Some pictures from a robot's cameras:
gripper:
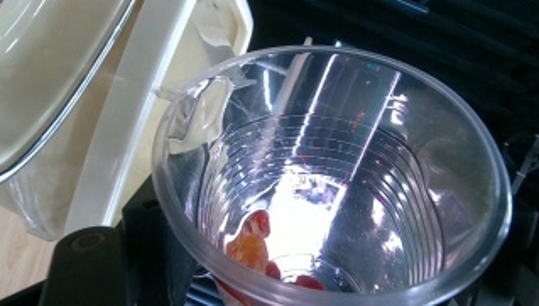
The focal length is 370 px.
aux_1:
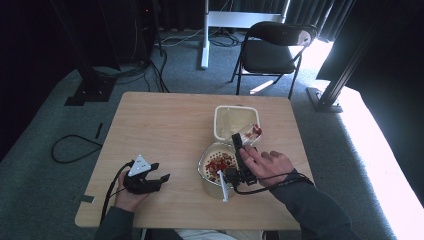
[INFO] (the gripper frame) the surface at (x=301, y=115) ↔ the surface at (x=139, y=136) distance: 0.072 m.
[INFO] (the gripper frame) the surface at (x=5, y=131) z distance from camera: 0.119 m.
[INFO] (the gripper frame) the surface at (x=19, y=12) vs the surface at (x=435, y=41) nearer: The surface at (x=19, y=12).
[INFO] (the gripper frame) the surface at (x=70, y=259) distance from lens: 0.062 m.
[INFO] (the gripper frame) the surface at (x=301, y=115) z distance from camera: 0.125 m.
